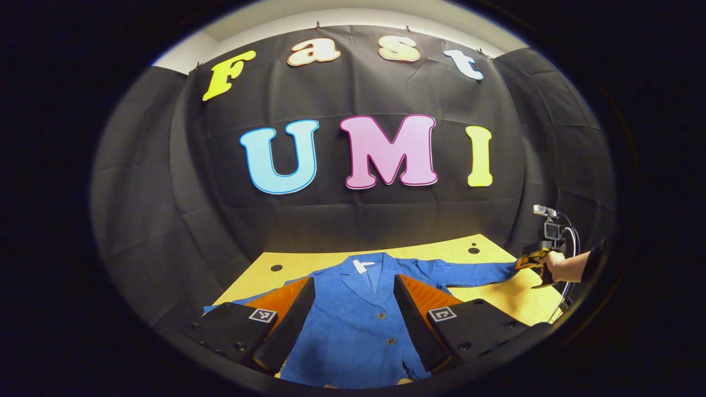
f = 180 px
Say the depth of the white neck label at (359, 266). (Unit: centimeters) Answer in a sentence.
The depth is 60.3 centimeters.

Check whether the distance from the camera to the blue jacket at (353, 325) exceeds 70 centimeters. Yes or no?
no

depth of the spot at pixel (243, 237)
(Unit: centimeters) Tell me briefly.
Looks like 76.6 centimeters.

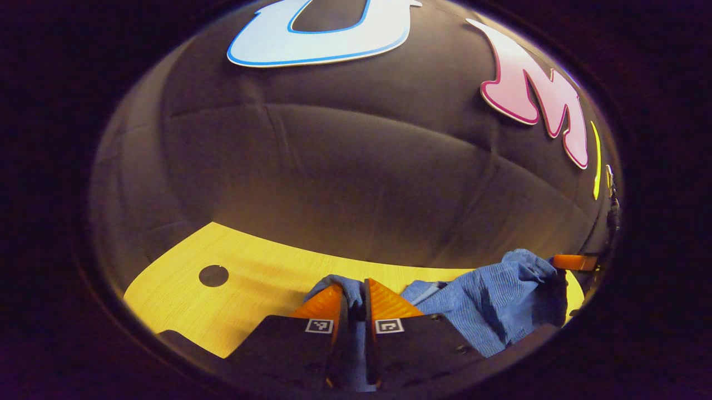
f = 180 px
Say the depth of the dark wall at (356, 178). (Unit: centimeters) Answer in a sentence.
The depth is 21.0 centimeters.

Check whether the distance from the camera to the spot at pixel (226, 266) exceeds 9.3 centimeters. Yes or no?
yes

depth of the spot at pixel (306, 235)
(Unit: centimeters) Tell me briefly.
Looks like 27.1 centimeters.

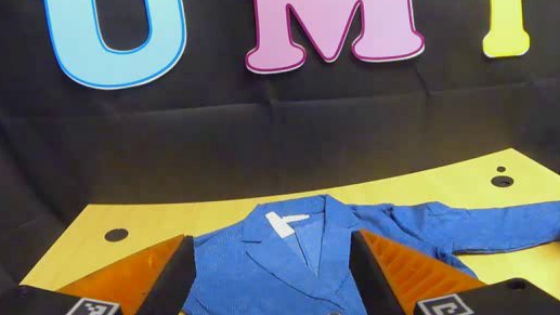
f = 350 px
Say the depth of the spot at pixel (18, 29). (Unit: centimeters) Answer in a sentence.
The depth is 52.6 centimeters.

Check whether the distance from the camera to the spot at pixel (428, 44) exceeds 32 centimeters. Yes or no?
yes

depth of the spot at pixel (119, 61)
(Unit: centimeters) Tell me briefly.
Looks like 59.2 centimeters.

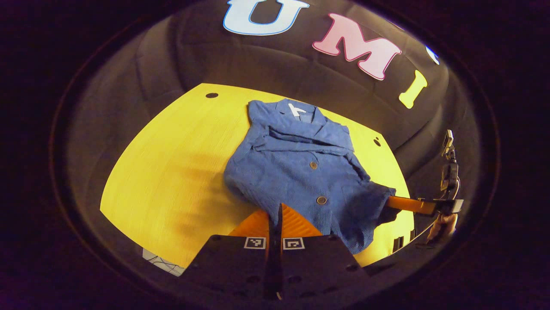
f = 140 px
Say the depth of the spot at pixel (288, 232). (Unit: centimeters) Answer in a sentence.
The depth is 9.2 centimeters.

Check whether the distance from the camera to the yellow wooden table at (172, 181) exceeds 10 centimeters. Yes or no?
yes

depth of the blue knitted button-front garment at (300, 172)
(Unit: centimeters) Tell me briefly.
Looks like 31.7 centimeters.

